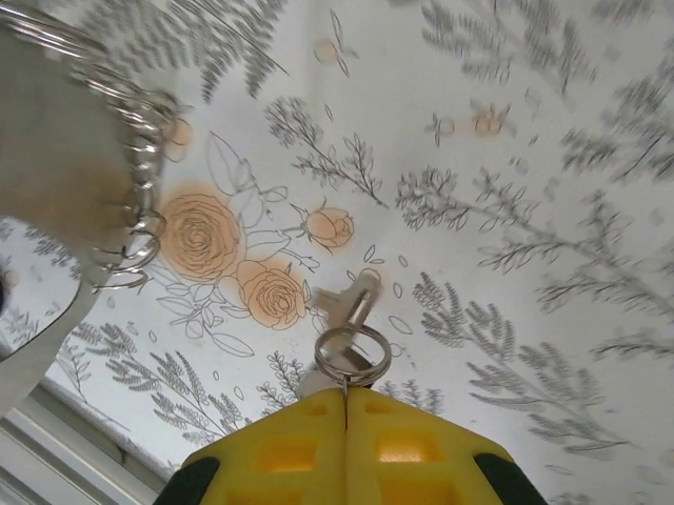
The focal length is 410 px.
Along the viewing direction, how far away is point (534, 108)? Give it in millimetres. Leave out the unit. 144
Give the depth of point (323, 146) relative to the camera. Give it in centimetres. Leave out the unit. 15.9
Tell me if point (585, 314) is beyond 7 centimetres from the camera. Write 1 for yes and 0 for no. 1
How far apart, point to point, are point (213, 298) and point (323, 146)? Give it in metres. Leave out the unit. 0.081
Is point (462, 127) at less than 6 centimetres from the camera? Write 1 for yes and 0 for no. 0
